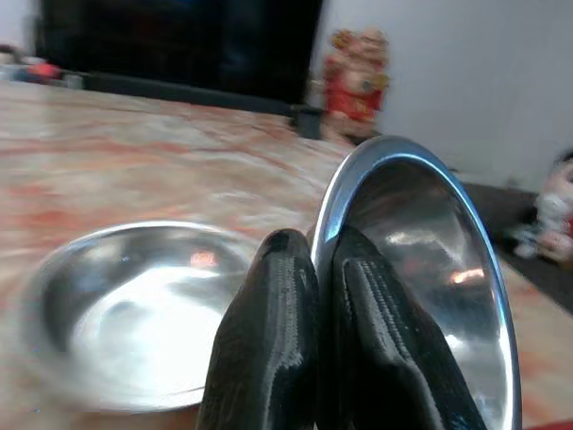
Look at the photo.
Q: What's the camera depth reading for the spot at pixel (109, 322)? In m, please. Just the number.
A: 0.259
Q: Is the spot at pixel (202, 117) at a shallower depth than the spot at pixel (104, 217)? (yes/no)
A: No.
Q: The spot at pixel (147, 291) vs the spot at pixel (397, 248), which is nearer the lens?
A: spot at pixel (397, 248)
